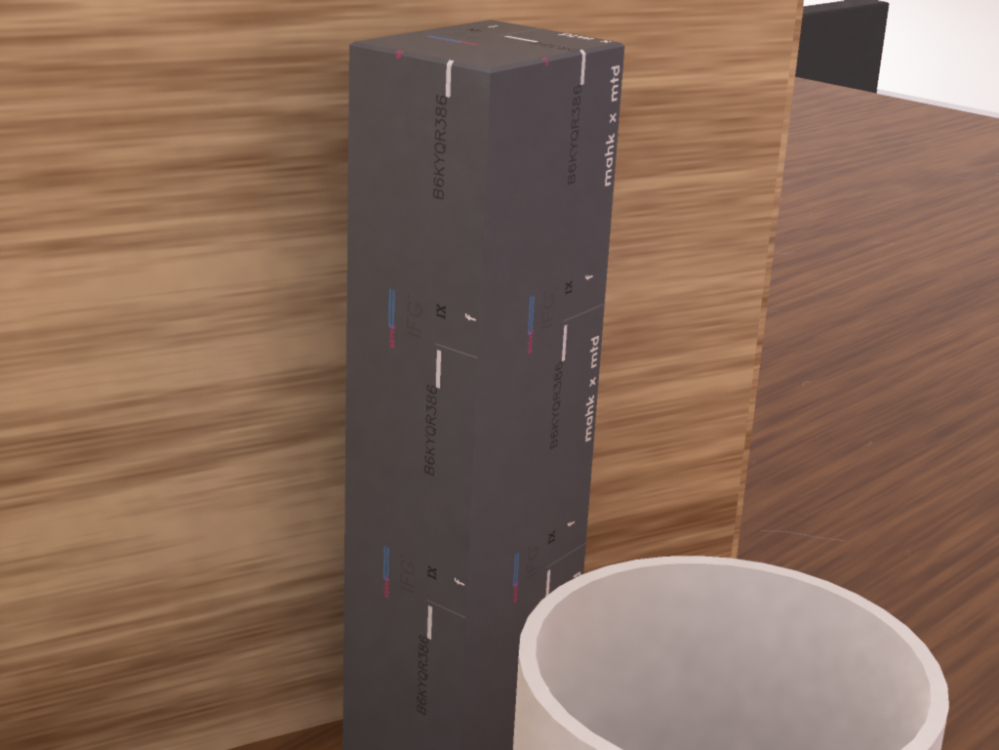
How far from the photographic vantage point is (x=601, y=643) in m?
0.301

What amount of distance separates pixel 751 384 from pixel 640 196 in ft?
0.248

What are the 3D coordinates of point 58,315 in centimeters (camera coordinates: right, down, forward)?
(-9.8, -1.3, 33.4)

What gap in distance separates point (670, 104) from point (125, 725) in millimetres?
211

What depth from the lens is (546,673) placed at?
288 millimetres

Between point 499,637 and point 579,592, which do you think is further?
point 499,637

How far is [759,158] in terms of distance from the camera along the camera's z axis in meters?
0.413

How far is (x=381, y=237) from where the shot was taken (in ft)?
1.059

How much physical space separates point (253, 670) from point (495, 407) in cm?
11.6

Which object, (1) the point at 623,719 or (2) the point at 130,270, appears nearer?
(1) the point at 623,719

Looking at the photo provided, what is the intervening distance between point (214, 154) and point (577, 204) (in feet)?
0.270

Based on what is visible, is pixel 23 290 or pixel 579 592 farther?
pixel 23 290

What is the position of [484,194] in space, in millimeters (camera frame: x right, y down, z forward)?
(-3, -36, 302)

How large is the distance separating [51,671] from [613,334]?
169mm

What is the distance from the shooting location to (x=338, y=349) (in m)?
0.371

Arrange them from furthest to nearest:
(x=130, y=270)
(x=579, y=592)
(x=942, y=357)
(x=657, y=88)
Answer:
(x=942, y=357), (x=657, y=88), (x=130, y=270), (x=579, y=592)

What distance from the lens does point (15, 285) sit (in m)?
0.327

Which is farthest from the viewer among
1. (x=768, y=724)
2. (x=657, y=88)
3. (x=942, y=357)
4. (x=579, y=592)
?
(x=942, y=357)

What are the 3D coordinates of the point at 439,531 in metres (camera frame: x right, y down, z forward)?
(-0.013, 0.035, 0.337)

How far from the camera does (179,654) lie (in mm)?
381

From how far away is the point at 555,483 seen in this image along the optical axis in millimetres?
355

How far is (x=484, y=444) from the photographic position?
326 mm
